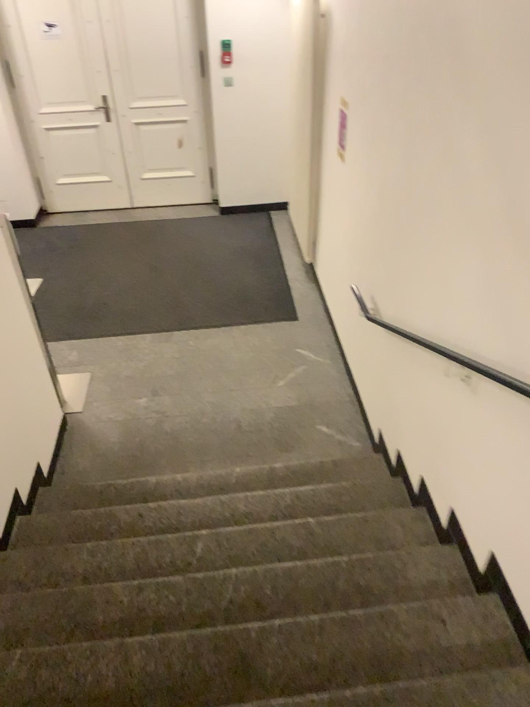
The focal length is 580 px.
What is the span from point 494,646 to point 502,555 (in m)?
0.27

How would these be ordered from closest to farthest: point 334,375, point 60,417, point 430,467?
point 430,467 → point 60,417 → point 334,375

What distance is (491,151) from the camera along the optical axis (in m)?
1.77

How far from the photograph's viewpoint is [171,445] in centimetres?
356

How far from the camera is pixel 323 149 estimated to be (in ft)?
14.1

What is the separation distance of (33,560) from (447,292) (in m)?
2.05

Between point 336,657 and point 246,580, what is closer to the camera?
point 336,657

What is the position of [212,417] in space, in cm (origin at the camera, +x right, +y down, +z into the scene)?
(-33, 46, 379)

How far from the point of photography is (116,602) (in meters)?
2.20

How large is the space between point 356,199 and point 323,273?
1.37 m

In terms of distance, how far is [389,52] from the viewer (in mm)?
2576

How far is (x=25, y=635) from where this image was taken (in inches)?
79.8

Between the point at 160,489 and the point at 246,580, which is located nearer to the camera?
the point at 246,580

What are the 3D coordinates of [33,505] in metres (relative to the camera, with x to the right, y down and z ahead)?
(-1.19, 0.82, 3.02)

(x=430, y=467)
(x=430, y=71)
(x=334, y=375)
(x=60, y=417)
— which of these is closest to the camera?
(x=430, y=71)

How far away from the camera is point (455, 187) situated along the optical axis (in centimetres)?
205

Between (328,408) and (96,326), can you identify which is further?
(96,326)

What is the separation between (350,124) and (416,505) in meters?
2.03

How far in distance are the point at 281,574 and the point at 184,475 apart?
1.09 m

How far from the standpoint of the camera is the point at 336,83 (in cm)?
363

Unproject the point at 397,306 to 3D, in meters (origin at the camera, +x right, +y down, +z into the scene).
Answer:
(0.64, -0.19, 2.79)

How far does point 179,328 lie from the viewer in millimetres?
4559

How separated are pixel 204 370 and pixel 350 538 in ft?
6.36
